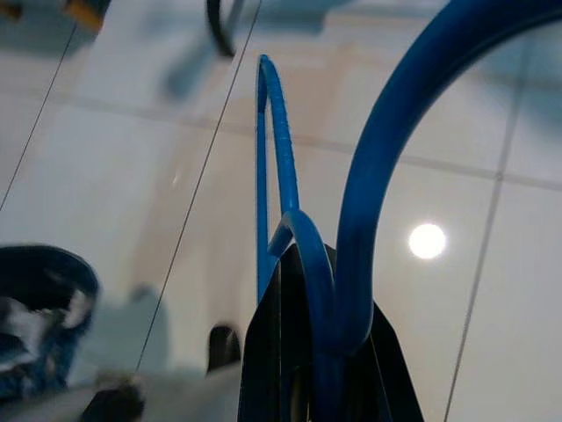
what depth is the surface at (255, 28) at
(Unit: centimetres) 82.5 cm
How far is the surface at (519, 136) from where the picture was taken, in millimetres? 629 mm
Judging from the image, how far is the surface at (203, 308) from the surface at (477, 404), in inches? 19.1 in
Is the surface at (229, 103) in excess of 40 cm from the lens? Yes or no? yes
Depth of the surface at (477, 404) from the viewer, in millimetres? 547 mm
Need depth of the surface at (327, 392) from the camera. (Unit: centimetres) 6.5 cm
